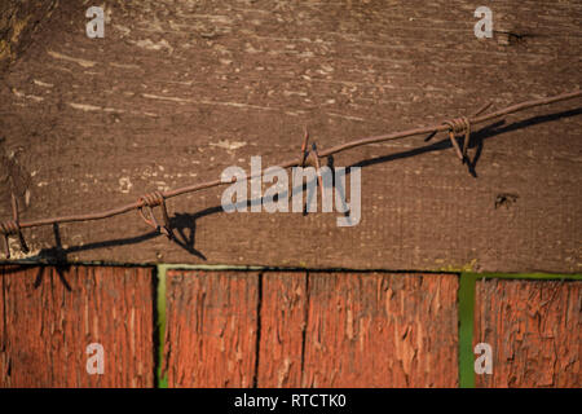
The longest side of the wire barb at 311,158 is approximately 3.4 centimeters.
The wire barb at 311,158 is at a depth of 21.3 centimeters.
